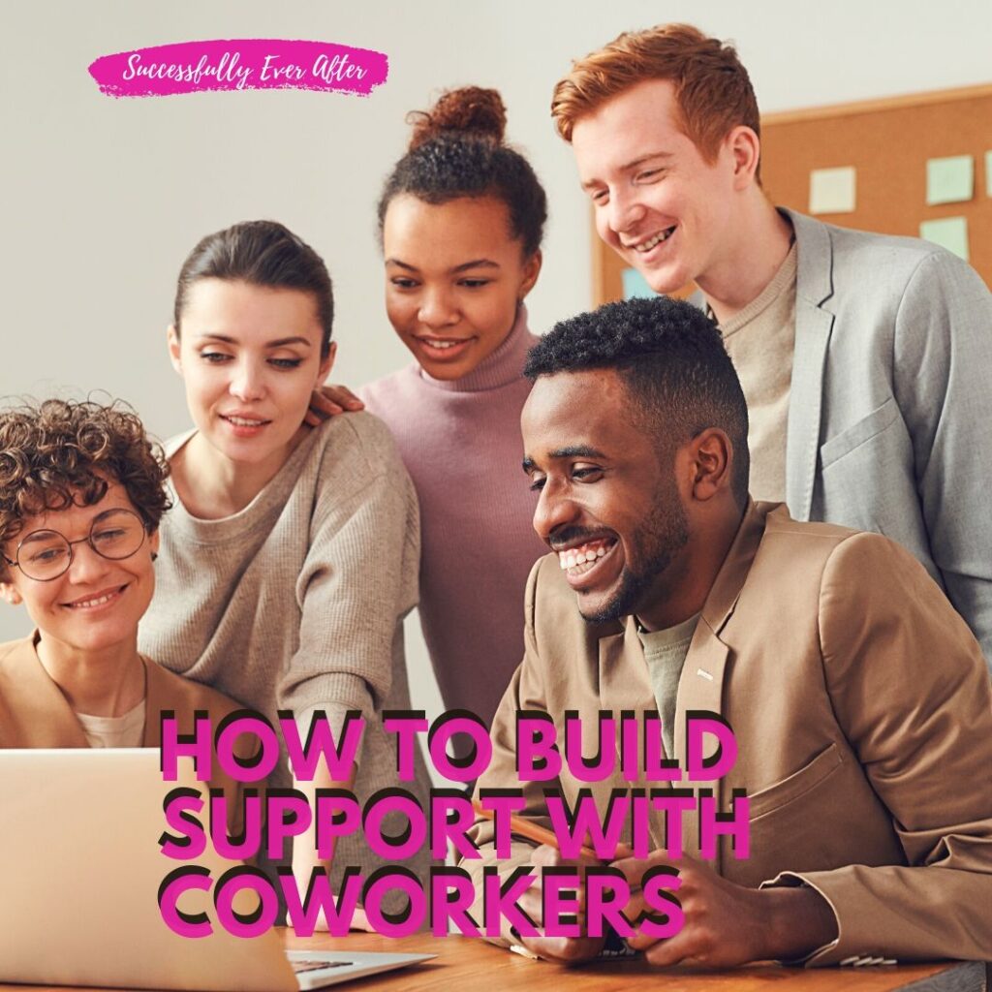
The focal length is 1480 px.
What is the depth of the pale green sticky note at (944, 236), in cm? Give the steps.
Endpoints: (920, 237), (968, 237)
Physical size ≈ 10.3 cm
Apparent size = 968 − 920 = 48 px
Depth = focal length × physical size / apparent size = 1480 × 10.3 / 48 = 317.6 cm
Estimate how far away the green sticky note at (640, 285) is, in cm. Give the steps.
Endpoints: (622, 292), (655, 292)
Physical size ≈ 7.8 cm
Apparent size = 655 − 622 = 33 px
Depth = focal length × physical size / apparent size = 1480 × 7.8 / 33 = 349.8 cm
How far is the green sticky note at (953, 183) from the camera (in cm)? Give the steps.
Endpoints: (949, 156), (949, 204)
Physical size ≈ 10.2 cm
Apparent size = 204 − 156 = 48 px
Depth = focal length × physical size / apparent size = 1480 × 10.2 / 48 = 314.5 cm
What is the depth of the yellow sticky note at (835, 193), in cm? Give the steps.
Endpoints: (832, 167), (832, 214)
Physical size ≈ 10.5 cm
Apparent size = 214 − 167 = 47 px
Depth = focal length × physical size / apparent size = 1480 × 10.5 / 47 = 330.6 cm
